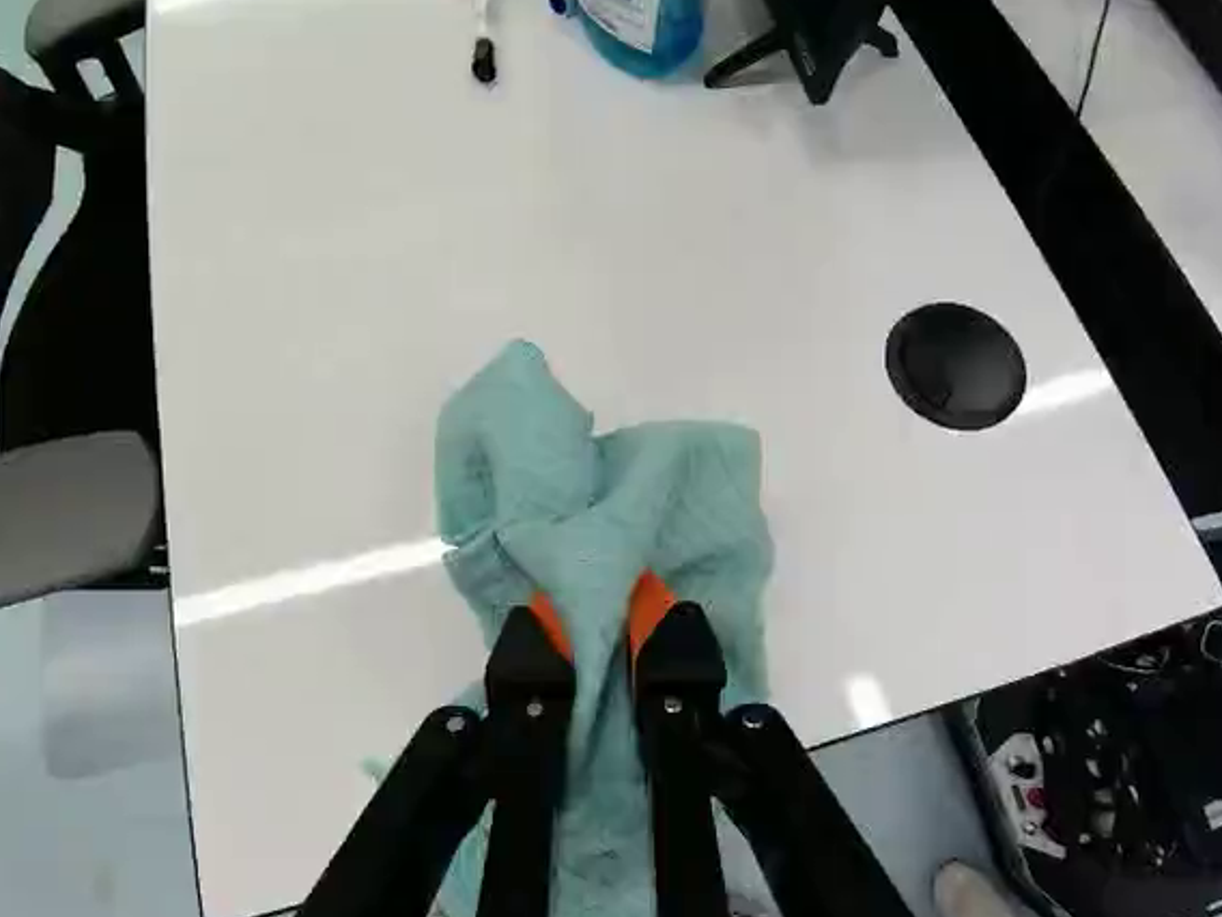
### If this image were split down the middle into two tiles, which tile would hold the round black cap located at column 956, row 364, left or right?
right

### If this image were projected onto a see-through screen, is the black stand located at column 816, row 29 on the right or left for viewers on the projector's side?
right

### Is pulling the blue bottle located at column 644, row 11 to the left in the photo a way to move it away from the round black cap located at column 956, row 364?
yes

